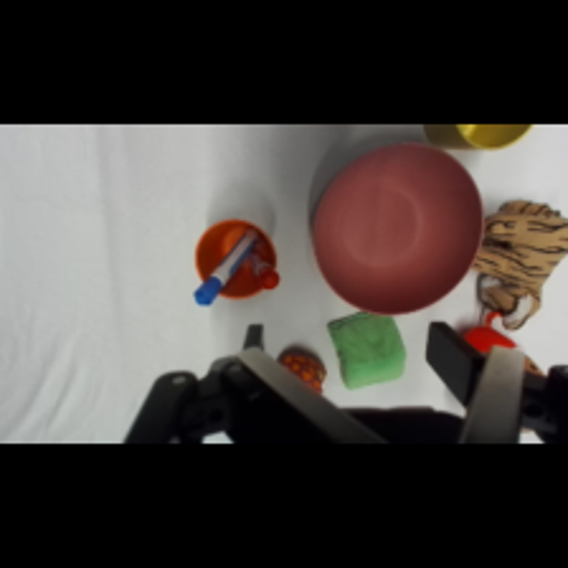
The real-world distance between the yellow cup at [447, 138] and the pink bowl at [401, 226] is approximately 10 centimetres.
The estimated width of the pink bowl is 17 centimetres.
A string stretched from the soft-looking green block at [368, 348] to the orange-red cup at [216, 234] would measure 23 centimetres.
Of the yellow cup at [447, 138] and the pink bowl, the one with the larger depth is the pink bowl.
